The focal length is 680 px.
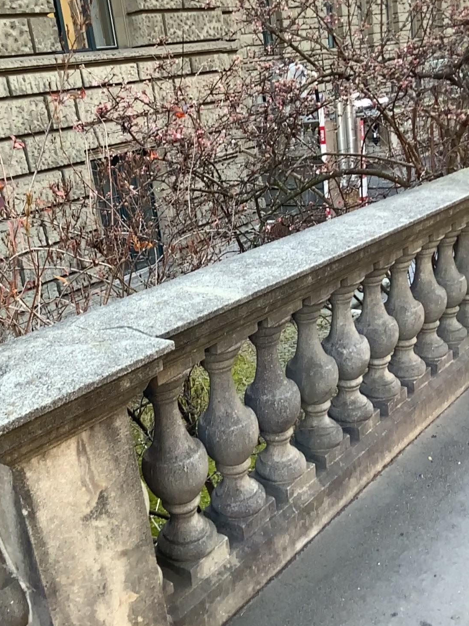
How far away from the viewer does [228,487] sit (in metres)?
2.32

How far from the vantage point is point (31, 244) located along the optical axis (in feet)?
6.79

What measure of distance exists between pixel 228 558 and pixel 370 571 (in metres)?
0.50

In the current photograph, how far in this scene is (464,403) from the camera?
346 cm

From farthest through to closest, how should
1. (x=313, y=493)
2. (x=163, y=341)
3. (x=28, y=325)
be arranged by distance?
(x=313, y=493) > (x=28, y=325) > (x=163, y=341)

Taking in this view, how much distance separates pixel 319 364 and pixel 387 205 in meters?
0.84

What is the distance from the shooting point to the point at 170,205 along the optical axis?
2582mm

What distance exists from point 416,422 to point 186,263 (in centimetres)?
133

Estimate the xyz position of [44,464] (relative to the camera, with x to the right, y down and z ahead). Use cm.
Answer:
(-42, 33, 152)

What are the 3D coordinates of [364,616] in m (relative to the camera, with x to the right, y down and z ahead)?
(0.40, 0.93, 2.16)

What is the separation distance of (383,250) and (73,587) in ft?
5.53

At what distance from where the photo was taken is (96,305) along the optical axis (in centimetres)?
201

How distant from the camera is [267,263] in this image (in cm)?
221

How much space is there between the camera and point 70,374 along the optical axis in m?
1.48

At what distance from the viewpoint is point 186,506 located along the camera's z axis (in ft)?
6.88

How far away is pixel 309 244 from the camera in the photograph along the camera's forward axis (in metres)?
2.45

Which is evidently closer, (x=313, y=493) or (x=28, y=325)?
(x=28, y=325)

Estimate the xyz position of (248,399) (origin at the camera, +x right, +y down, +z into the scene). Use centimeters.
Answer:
(5, 29, 235)

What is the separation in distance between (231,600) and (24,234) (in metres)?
1.33

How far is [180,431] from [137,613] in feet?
1.62

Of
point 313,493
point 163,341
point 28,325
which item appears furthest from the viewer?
point 313,493
